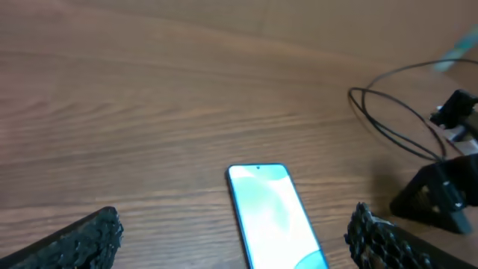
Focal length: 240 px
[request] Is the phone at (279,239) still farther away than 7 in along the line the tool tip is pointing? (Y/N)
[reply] N
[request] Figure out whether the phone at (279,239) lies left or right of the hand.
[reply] right
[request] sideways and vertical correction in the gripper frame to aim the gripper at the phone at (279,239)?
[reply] 1.5 in right, 4.5 in down
